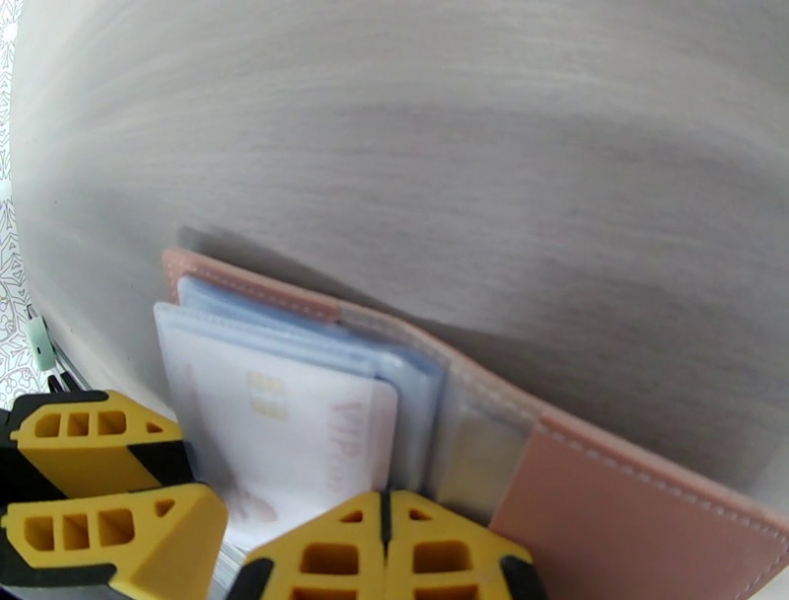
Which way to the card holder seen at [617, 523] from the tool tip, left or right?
Right, no doubt.
